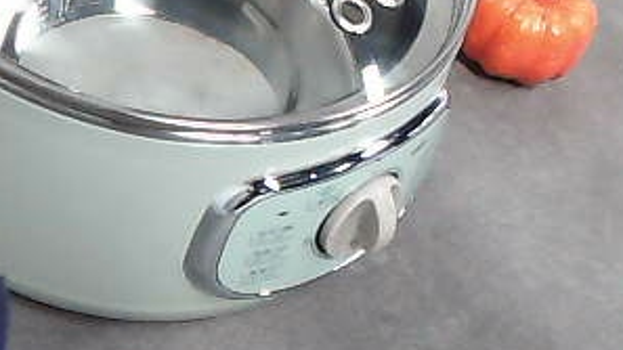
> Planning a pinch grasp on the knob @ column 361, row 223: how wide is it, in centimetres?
3.7 cm
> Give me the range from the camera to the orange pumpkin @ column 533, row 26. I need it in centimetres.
52.7 cm
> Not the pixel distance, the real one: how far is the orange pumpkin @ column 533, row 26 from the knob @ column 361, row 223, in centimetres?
21.9 cm
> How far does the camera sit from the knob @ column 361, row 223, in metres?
0.354 m
